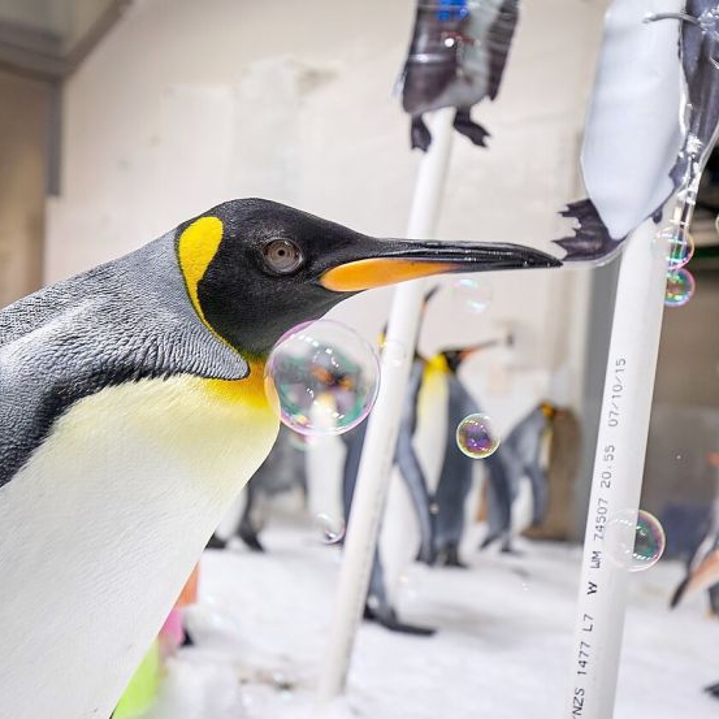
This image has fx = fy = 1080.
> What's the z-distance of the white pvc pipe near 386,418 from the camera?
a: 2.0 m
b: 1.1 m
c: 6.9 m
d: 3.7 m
a: 2.0 m
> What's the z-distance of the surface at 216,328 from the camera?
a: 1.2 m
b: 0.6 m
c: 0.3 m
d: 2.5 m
a: 1.2 m
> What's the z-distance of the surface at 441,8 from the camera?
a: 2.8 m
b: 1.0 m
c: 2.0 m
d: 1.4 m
c: 2.0 m
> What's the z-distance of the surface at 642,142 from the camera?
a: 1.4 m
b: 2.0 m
a: 1.4 m
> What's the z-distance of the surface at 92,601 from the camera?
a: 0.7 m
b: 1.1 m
b: 1.1 m
